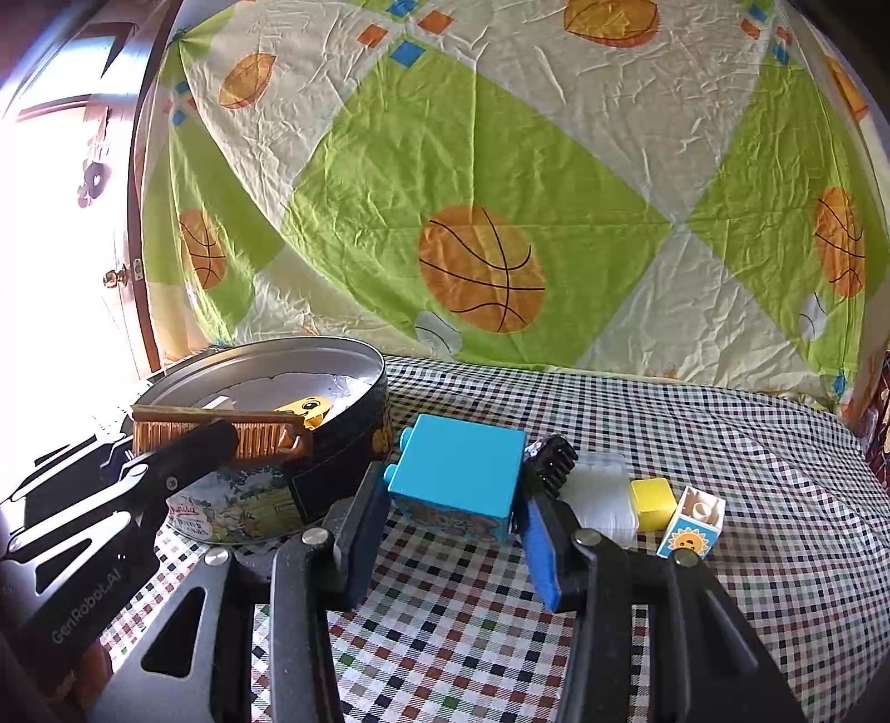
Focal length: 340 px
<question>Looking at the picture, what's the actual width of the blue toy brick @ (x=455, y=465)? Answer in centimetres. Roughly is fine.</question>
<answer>Roughly 4 cm</answer>
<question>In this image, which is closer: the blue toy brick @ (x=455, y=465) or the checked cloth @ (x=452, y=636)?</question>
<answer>The blue toy brick</answer>
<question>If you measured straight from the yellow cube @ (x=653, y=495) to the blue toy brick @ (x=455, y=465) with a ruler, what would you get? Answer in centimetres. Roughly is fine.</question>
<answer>Roughly 17 cm</answer>
